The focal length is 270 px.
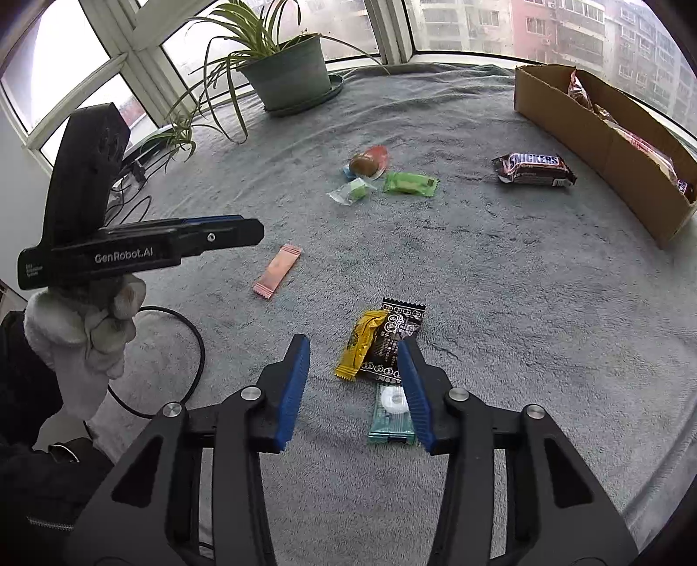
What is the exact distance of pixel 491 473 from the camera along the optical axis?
44 mm

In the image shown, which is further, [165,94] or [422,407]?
[165,94]

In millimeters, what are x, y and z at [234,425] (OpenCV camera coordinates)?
(-32, 42, 61)

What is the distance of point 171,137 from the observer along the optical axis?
0.385m

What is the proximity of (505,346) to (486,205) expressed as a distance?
4.43 inches

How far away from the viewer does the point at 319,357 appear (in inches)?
6.52

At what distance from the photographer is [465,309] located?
0.155 meters

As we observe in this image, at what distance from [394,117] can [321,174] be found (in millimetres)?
127

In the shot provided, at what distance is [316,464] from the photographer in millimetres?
130

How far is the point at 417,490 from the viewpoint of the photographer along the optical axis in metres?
0.108

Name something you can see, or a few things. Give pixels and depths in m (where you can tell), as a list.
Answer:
- teal mint pack [392, 415]: 0.132 m
- potted spider plant [287, 70]: 0.304 m
- crinkled yellow wrapper [360, 346]: 0.152 m
- black printed packet [394, 344]

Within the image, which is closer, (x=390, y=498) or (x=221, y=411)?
(x=221, y=411)

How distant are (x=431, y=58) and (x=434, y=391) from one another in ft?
1.741

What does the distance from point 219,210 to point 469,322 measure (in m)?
0.282

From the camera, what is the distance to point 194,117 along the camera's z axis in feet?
2.063

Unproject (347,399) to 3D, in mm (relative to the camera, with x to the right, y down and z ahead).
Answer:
(-1, 74, 148)

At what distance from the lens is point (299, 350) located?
104 millimetres

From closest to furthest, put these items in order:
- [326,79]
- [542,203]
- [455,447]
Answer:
[455,447] → [542,203] → [326,79]
